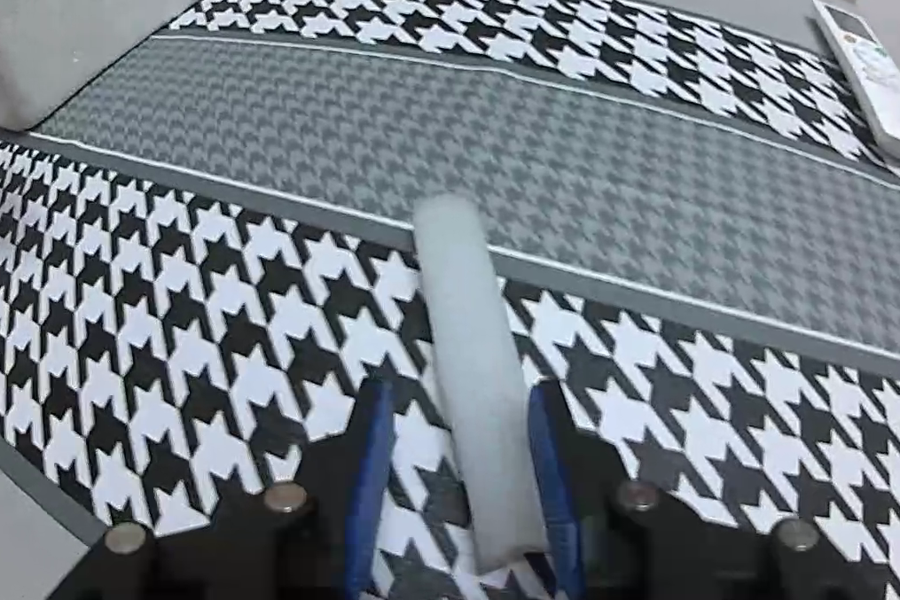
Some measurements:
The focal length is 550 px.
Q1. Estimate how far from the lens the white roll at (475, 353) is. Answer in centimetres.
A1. About 13.7cm.

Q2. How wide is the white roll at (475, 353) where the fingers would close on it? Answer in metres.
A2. Best guess: 0.021m.

